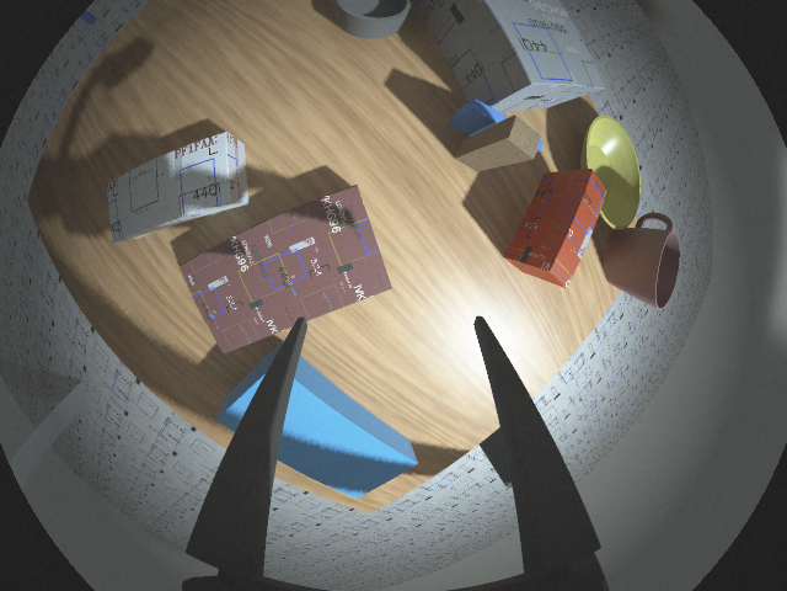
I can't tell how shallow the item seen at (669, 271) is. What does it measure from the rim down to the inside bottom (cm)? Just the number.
8
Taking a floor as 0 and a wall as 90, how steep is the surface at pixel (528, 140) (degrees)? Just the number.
0
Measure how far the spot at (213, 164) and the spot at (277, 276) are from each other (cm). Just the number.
9
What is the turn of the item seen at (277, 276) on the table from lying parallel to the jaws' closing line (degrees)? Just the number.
18
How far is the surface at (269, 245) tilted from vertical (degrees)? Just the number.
90
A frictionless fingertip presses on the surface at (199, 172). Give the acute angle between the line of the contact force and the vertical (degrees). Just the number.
0
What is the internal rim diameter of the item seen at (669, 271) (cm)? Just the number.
9
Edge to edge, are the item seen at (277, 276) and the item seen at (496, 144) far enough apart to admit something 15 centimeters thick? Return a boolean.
false
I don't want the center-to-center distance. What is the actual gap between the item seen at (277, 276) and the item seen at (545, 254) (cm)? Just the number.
11
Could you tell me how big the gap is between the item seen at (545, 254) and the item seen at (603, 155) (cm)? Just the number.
1
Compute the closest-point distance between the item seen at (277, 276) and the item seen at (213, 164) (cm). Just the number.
2
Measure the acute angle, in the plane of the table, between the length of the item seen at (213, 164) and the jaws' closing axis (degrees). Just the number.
5
